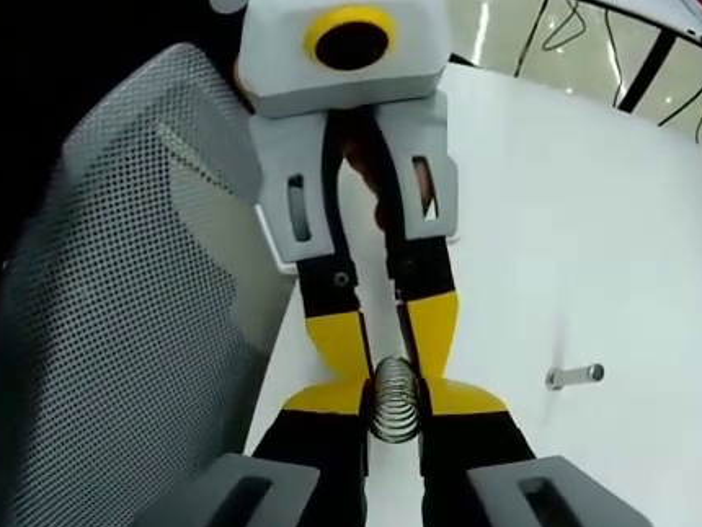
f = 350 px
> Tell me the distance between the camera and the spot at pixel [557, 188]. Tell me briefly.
27.5 cm or so.
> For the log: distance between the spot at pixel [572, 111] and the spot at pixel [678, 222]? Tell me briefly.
Approximately 18.1 cm.
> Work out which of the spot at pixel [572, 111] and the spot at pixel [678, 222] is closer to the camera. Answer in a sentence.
The nearer one is the spot at pixel [678, 222].
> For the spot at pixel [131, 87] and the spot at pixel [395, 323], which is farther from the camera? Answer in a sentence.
The spot at pixel [395, 323] is further away.
